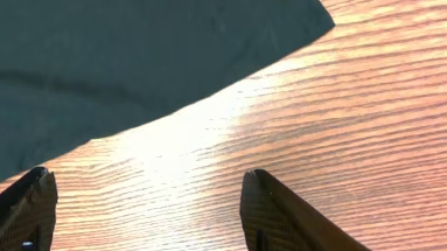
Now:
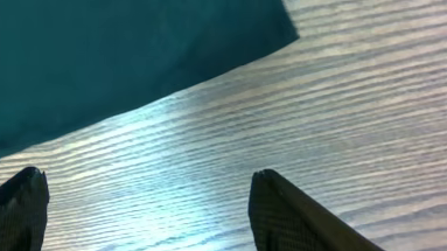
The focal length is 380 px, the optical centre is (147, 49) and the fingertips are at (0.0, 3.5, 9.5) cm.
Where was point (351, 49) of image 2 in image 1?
[351, 113]
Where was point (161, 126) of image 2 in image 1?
[192, 172]
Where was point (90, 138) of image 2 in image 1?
[131, 180]
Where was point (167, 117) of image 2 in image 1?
[197, 164]
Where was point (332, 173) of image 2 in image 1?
[340, 222]
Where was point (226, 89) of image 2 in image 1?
[247, 142]
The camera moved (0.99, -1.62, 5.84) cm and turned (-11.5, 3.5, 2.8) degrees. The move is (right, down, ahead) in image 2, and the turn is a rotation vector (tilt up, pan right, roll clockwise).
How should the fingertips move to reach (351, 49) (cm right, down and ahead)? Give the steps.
Same point in image 1: (351, 113)
Lens distortion: small
Corrected for the turn = (351, 113) rotated by (11.5, -3.5, -2.8) degrees = (321, 26)
Disparity in x = 321 - 351 = -30 px
Pixels from centre = 321 - 147 = 174 px
Depth = (focal length * move right - pixels from centre * move ahead) / disparity = (380 * 0.99 - 174 * 5.84) / (-30) = (376.2 - 1016.16) / (-30) = -639.96 / (-30) = 21.3 cm
Right of the camera: about 11.6 cm
Down from the camera: about 0.0 cm
Offset = (right, down, depth) - fingertips = (11.6, 0.0, 21.3) - (0.0, 3.5, 9.5) = (11.6, -3.5, 11.8) cm
Between the fingers? no
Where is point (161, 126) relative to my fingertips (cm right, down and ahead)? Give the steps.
Same point in image 1: (192, 172)
Lens distortion: small
Corrected for the turn = (192, 172) rotated by (11.5, -3.5, -2.8) degrees = (171, 90)
Disparity in y = 90 - 126 = -36 px
Pixels from centre = 90 - 49 = 41 px
Depth = (focal length * move down - pixels from centre * move ahead) / disparity = (380 * (-1.62) - 41 * 5.84) / (-36) = (-615.6 - 239.44) / (-36) = -855.04 / (-36) = 23.8 cm
Right of the camera = (x - centre x) * depth / focal length = (161 - 147) * 23.8 / 380 = 0.9 cm
Down from the camera = (y - centre y) * depth / focal length = (126 - 49) * 23.8 / 380 = 4.8 cm
Offset = (right, down, depth) - fingertips = (0.9, 4.8, 23.8) - (0.0, 3.5, 9.5) = (0.9, 1.3, 14.3) cm
Between the fingers? no
